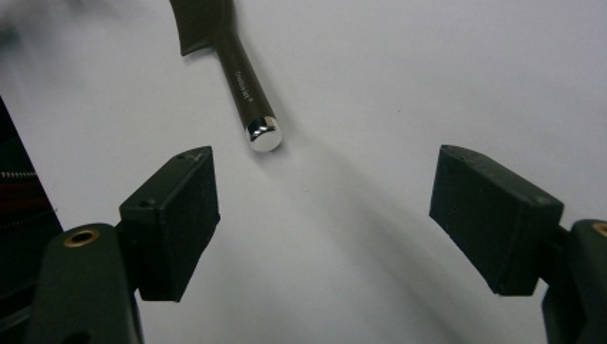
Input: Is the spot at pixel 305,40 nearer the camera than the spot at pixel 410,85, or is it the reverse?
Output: spot at pixel 410,85
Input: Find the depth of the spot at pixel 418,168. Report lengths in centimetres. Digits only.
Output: 15.4
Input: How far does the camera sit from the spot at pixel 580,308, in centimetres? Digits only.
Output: 6.0
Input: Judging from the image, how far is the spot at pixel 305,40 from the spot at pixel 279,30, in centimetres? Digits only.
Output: 2.5
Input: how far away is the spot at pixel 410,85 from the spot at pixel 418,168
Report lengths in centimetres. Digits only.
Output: 5.3
